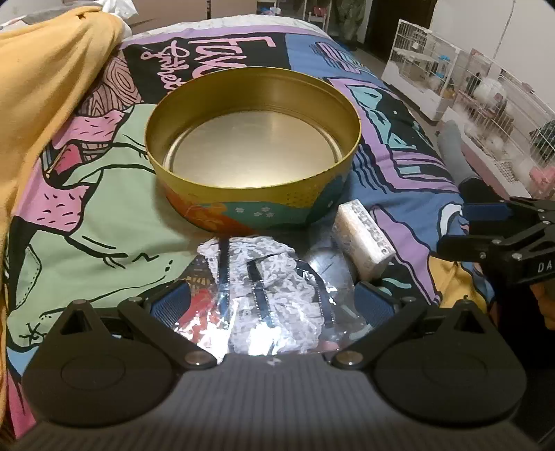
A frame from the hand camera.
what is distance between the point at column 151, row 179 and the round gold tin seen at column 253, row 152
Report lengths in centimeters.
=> 15.0 cm
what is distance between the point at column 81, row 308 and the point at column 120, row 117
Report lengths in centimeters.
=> 44.3 cm
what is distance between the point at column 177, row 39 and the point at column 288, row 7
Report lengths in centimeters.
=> 205.6 cm
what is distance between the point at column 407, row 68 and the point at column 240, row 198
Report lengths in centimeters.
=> 199.1 cm
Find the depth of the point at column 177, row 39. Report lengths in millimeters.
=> 616 mm, roughly.
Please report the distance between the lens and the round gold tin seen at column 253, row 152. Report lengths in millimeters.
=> 364 mm from the camera.
